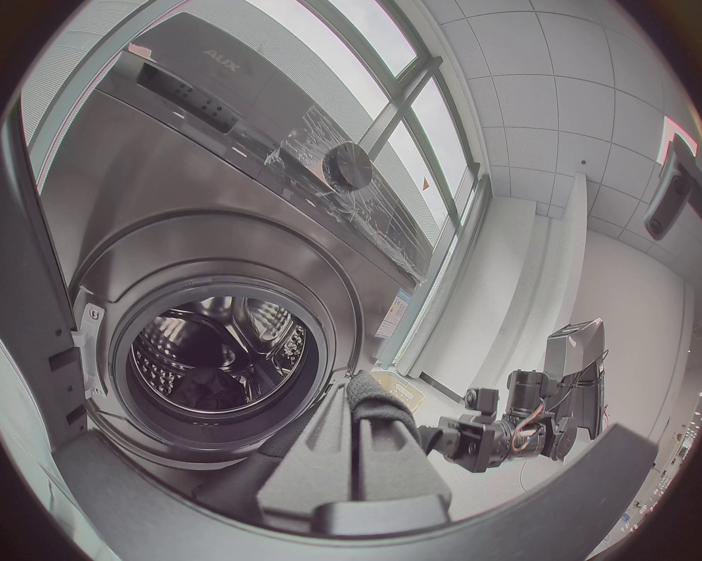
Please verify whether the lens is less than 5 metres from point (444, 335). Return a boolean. True
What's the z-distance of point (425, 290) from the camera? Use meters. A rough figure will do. 2.0 metres
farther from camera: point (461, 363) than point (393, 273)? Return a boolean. True
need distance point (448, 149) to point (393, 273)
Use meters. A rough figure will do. 2.1 metres
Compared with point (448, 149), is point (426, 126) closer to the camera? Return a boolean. True
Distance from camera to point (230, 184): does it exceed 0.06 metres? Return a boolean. True
